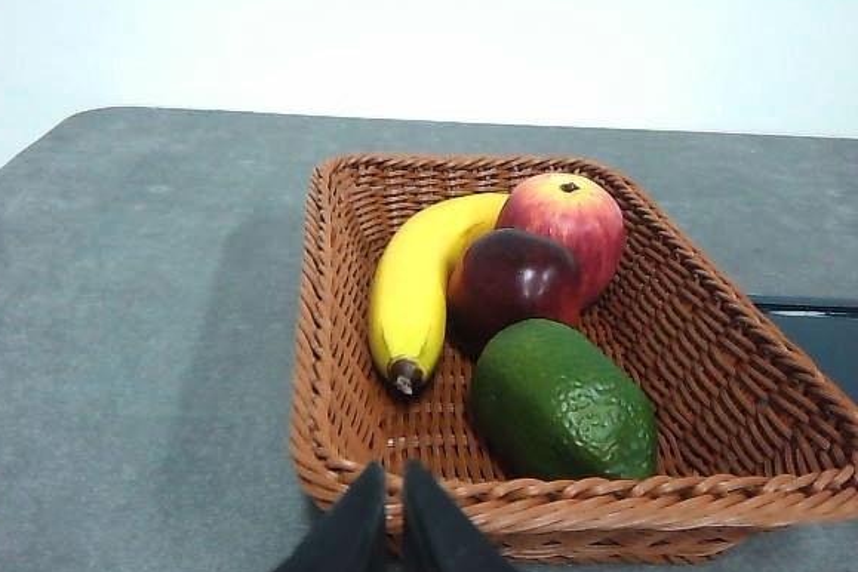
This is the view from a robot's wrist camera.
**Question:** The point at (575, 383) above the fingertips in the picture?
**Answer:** Yes.

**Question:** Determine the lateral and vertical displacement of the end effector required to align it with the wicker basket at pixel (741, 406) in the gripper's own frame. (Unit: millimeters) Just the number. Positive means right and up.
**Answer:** (137, -56)

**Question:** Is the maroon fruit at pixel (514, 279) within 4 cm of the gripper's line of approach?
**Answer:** No.

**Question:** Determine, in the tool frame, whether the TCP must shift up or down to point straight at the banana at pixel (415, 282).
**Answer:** down

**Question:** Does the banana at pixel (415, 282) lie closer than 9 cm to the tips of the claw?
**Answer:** No.

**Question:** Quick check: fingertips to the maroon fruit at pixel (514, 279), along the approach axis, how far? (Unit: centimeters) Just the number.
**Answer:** 18.7

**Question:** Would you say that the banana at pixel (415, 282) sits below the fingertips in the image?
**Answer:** No.

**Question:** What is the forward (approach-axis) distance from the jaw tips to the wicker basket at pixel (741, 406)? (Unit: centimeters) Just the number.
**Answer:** 13.5

